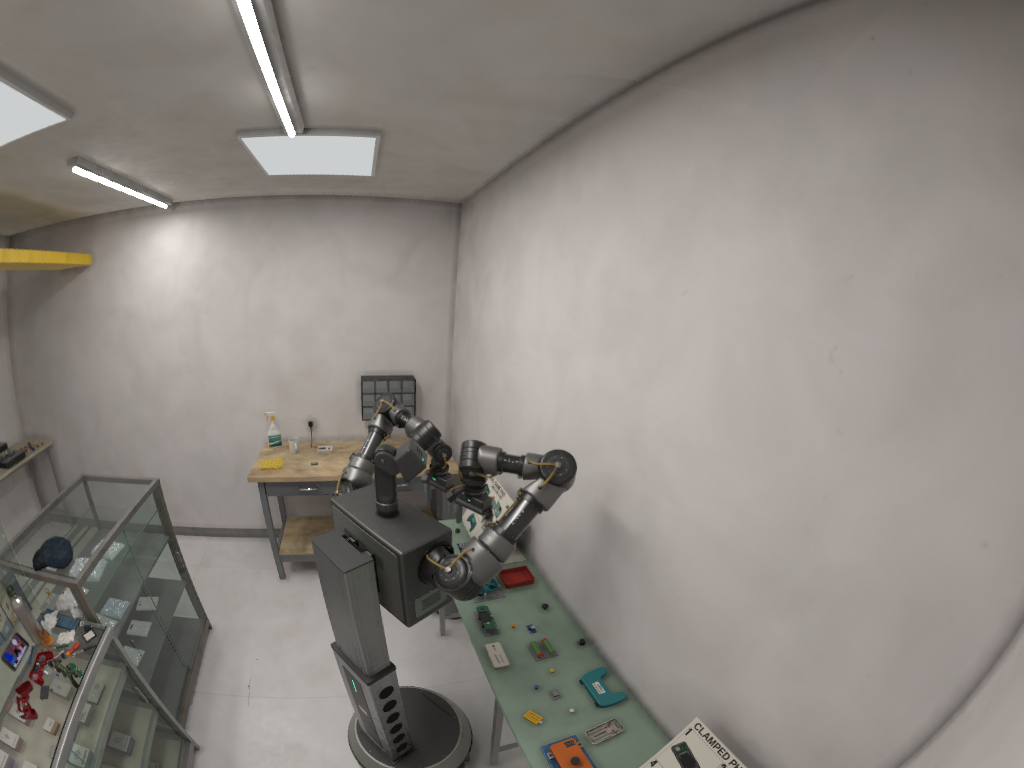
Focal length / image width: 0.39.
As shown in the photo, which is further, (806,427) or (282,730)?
(282,730)

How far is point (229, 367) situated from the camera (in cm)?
240.1

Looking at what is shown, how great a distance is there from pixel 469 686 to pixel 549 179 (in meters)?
2.525

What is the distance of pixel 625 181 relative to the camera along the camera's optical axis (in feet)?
3.362

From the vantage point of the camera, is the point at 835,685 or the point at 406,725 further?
the point at 406,725

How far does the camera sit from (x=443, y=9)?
624 mm

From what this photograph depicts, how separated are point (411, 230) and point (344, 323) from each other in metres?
0.831

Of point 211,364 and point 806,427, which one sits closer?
point 806,427

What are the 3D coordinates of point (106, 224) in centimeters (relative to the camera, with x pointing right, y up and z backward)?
(-309.8, 121.9, -171.5)

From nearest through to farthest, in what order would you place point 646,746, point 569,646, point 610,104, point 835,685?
point 835,685, point 646,746, point 610,104, point 569,646

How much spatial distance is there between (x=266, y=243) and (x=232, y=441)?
1503 millimetres

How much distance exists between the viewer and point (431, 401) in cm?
304.3

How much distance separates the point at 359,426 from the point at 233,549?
1547 millimetres

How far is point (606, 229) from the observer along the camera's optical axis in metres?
1.133

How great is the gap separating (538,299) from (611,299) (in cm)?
50.9

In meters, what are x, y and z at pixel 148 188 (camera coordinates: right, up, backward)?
(-2.250, 1.210, -1.508)

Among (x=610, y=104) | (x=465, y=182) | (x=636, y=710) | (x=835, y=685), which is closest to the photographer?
(x=835, y=685)

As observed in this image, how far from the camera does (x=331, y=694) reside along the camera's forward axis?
150.6 centimetres

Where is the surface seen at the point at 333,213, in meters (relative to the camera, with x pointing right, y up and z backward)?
(-1.267, 1.210, -2.451)

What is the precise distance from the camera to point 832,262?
50.0cm

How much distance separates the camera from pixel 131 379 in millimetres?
2073

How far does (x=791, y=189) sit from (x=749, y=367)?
14.29 inches

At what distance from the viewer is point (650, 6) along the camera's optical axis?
1.801ft
